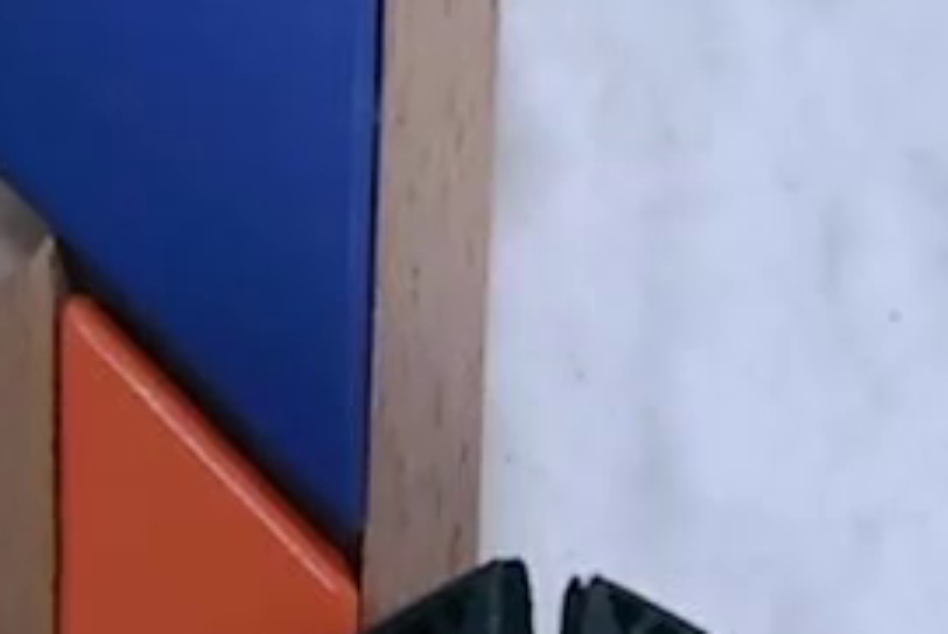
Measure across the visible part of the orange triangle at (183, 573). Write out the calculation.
Actual size ≈ 2.5 cm
Endpoints: (58, 572), (356, 575)
Size in the image = √((356 - 58)² + (575 - 572)²) = 298 px
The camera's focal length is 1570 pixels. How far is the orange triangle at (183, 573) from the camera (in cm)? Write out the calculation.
Distance = focal length · actual size / size in the image = 1570 · 2.5 / 298 = 13.2 cm
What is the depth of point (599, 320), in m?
0.142
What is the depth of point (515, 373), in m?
0.142
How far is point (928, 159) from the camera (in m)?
0.141
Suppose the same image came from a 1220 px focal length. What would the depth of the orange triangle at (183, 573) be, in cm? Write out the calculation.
Distance = focal length · actual size / size in the image = 1220 · 2.5 / 298 = 10.2 cm
